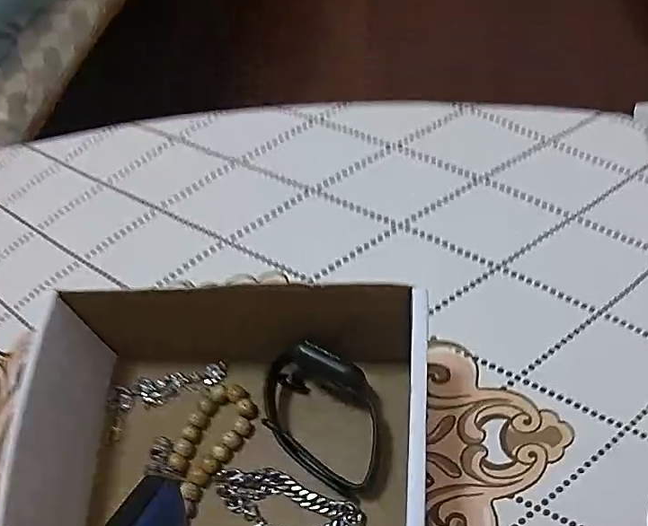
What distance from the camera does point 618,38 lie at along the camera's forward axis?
114.0 centimetres

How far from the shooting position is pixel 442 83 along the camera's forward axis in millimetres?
1085

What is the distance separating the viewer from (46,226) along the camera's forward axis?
38.1 centimetres

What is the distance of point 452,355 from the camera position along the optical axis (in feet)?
0.912

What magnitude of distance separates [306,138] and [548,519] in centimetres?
28.6

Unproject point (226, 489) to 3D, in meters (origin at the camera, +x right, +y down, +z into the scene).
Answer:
(-0.050, 0.108, 0.251)

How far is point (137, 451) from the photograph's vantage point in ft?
0.890

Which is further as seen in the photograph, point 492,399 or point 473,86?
point 473,86

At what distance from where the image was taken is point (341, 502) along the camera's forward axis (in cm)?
23.8

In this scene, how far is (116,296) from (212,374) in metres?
0.070

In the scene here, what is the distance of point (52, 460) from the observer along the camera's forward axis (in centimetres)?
23.3

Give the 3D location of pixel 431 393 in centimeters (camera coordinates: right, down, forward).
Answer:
(5.3, 6.5, 26.8)

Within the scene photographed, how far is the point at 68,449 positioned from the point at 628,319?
307 mm

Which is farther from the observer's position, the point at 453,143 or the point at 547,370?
the point at 453,143

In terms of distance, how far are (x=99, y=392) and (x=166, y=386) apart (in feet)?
0.130

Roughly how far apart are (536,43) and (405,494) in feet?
3.873

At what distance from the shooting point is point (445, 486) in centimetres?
24.1

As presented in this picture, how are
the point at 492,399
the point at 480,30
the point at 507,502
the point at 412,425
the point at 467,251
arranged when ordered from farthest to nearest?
1. the point at 480,30
2. the point at 467,251
3. the point at 492,399
4. the point at 507,502
5. the point at 412,425

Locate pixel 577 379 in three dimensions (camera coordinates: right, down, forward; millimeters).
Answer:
(129, 59, 259)

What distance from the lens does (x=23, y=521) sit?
0.666ft

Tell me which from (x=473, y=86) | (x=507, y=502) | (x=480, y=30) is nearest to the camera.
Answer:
(x=507, y=502)

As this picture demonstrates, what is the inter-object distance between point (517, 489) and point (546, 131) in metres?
0.247

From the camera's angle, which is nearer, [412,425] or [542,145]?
[412,425]
